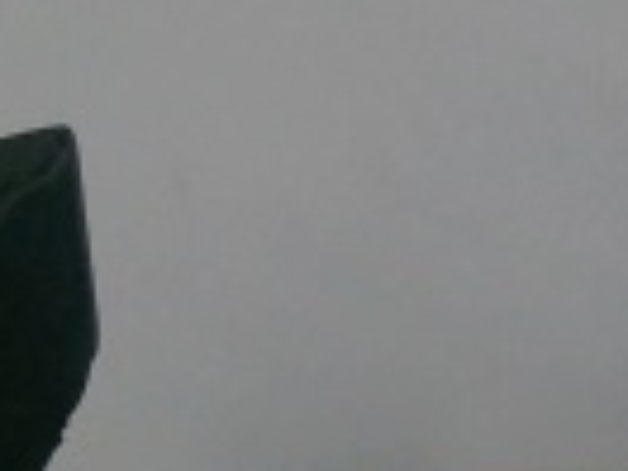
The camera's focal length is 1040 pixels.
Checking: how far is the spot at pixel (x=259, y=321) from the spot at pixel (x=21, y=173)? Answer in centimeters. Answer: 11.3 centimeters.
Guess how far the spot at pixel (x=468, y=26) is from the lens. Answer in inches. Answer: 9.1 inches.
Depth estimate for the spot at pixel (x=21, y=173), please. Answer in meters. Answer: 0.085 meters.
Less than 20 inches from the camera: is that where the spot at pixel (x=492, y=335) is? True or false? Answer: True.
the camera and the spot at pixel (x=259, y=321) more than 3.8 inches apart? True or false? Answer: True.
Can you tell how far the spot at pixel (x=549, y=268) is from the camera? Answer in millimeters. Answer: 190 millimeters.
